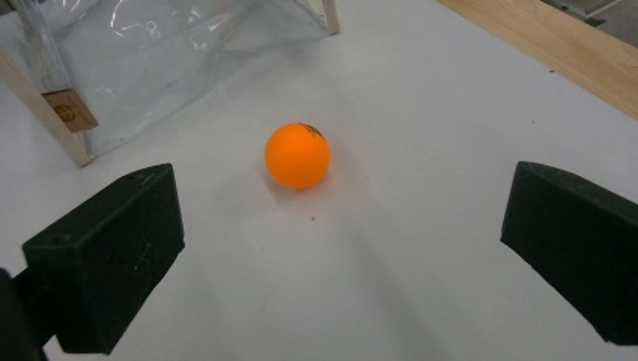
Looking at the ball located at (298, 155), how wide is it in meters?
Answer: That'd be about 0.038 meters.
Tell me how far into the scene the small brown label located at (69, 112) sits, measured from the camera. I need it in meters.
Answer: 0.211 meters, roughly.
